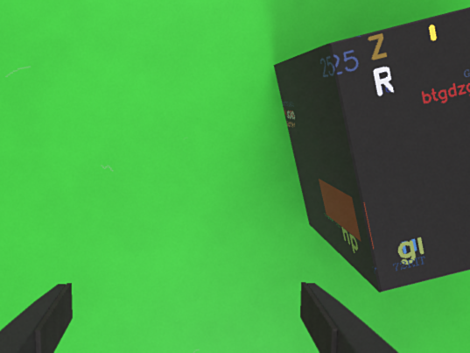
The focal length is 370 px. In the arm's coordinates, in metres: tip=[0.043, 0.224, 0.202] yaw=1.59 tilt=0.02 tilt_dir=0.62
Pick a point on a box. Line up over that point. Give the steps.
Box: at (387, 147)
Spot straight below the gripper: (184, 209)
Gap right in the picture: about 0.082 m
Gap up in the picture: about 0.051 m
Picture right, in the arm's axes = (cos(yaw), sin(yaw)) = (cos(1.59), sin(1.59)) = (-0.019, 1.000)
Picture up, in the arm's axes = (-sin(yaw), cos(yaw)) = (-1.000, -0.019)
Move = gap right * picture right + gap up * picture up = 0.082 * (-0.019, 1.000) + 0.051 * (-1.000, -0.019) = (-0.053, 0.081) m
Target = tip + move = (0.043, 0.224) + (-0.053, 0.081) = (-0.010, 0.305) m
Length of the move = sqrt((-0.053)^2 + 0.081^2) = 0.097 m
Lined up before moving (within 0.02 m)? 0.097 >= 0.02, so no
